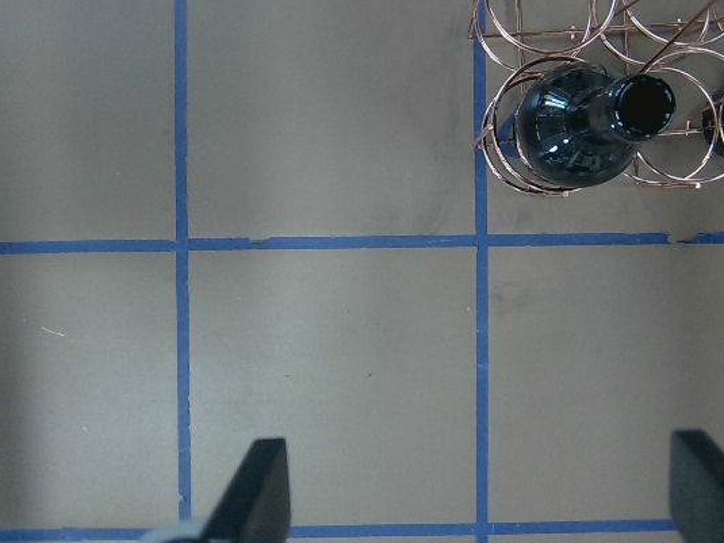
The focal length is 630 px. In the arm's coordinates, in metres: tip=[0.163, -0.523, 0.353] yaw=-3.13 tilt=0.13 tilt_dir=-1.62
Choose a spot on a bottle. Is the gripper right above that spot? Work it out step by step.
Bottle: pixel (582, 122)
Going straight down, the gripper lands at: (442, 305)
Error right in the picture: about 0.068 m
Error up in the picture: about 0.111 m
Picture right, in the arm's axes = (cos(yaw), sin(yaw)) = (cos(-3.13), sin(-3.13)) = (-1.000, -0.012)
Picture up, in the arm's axes = (-sin(yaw), cos(yaw)) = (0.012, -1.000)
Move = error right * picture right + error up * picture up = 0.068 * (-1.000, -0.012) + 0.111 * (0.012, -1.000) = (-0.067, -0.112) m
Goal = tip + move = (0.163, -0.523) + (-0.067, -0.112) = (0.096, -0.635) m
Distance to move = sqrt((-0.067)^2 + (-0.112)^2) = 0.131 m
Lined up (within 0.02 m)? 0.131 >= 0.02, so no
